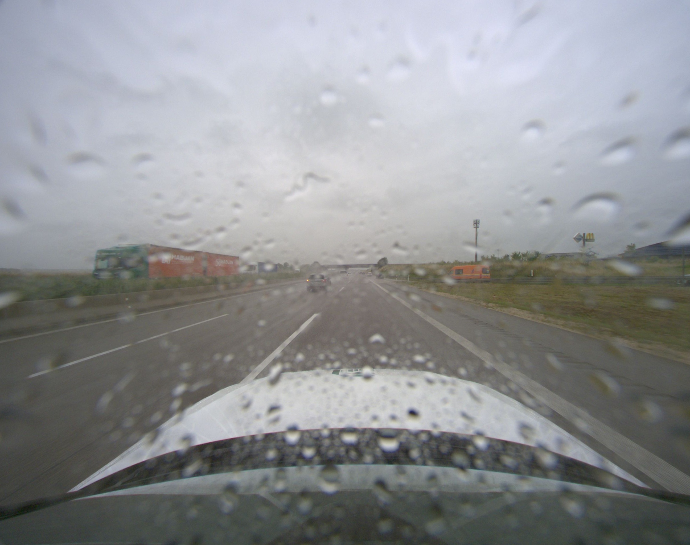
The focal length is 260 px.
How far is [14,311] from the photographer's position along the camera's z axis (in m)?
7.55

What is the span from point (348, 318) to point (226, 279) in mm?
15319

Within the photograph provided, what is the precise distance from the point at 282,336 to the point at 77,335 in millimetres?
5731

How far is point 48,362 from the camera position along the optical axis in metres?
4.61

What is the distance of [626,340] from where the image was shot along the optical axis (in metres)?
5.53

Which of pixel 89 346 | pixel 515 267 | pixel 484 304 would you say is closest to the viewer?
pixel 89 346

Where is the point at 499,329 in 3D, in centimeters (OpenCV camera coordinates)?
(382, 148, 660)

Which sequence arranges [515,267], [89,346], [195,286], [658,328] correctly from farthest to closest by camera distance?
[515,267]
[195,286]
[658,328]
[89,346]

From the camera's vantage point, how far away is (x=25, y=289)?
8.18 metres

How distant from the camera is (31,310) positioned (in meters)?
7.94

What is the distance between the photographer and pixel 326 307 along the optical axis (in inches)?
459

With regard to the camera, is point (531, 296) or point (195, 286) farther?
point (195, 286)

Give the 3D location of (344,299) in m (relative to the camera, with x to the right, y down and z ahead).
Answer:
(-0.30, 1.59, 14.58)

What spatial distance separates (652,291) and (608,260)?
46.9 meters

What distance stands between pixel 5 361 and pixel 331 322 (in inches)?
261

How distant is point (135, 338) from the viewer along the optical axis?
6.26 m

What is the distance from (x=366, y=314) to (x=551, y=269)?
41.5 m

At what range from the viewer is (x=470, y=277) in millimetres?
35267

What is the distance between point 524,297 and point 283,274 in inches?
1175

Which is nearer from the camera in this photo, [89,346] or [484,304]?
[89,346]

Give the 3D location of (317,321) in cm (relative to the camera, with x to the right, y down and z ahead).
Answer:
(-104, 159, 831)

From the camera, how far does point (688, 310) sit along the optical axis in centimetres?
837

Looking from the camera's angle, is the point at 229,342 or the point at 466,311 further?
the point at 466,311
